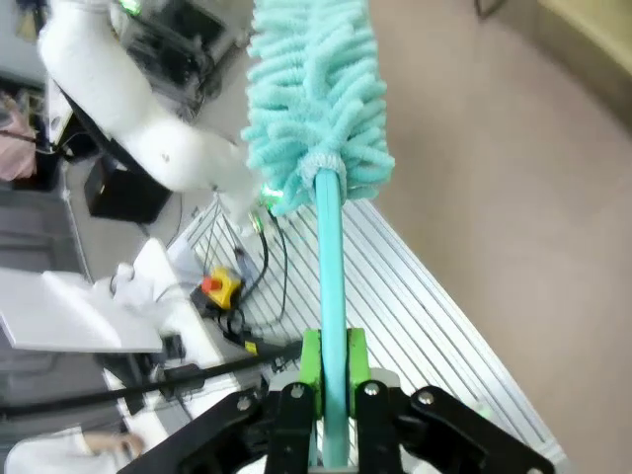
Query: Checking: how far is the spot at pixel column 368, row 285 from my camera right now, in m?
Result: Approximately 0.722m
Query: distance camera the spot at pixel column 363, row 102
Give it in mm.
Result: Approximately 150mm
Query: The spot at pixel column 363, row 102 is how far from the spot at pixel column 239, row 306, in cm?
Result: Approximately 79.5cm
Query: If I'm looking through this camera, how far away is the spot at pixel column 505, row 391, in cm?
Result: Approximately 54.4cm
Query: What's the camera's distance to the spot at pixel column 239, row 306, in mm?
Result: Approximately 891mm
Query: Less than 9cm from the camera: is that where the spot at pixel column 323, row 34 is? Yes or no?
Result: No
